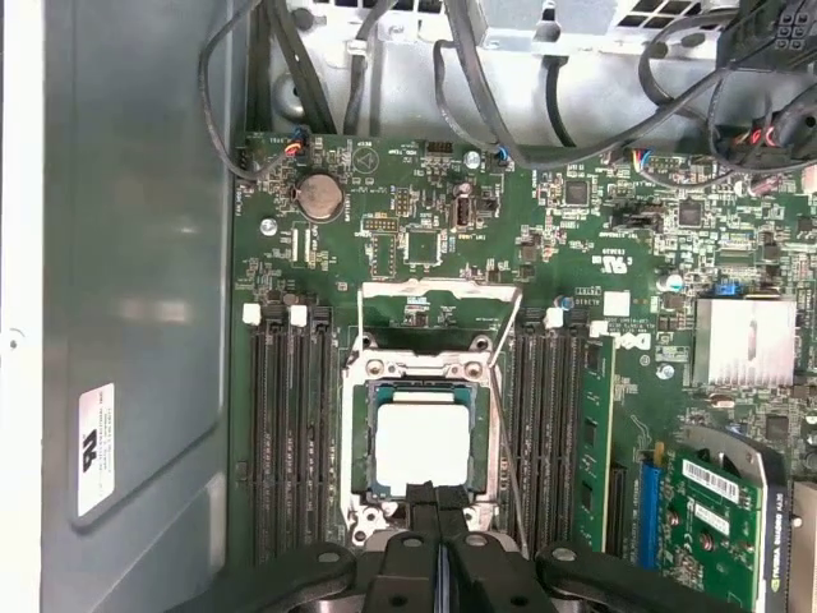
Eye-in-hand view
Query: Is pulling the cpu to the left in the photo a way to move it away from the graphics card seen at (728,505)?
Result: yes
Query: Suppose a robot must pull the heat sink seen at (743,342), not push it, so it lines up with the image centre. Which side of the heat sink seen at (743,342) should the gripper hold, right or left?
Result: left
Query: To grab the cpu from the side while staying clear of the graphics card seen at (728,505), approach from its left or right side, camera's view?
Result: left
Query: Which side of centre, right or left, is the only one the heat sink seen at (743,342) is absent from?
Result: left
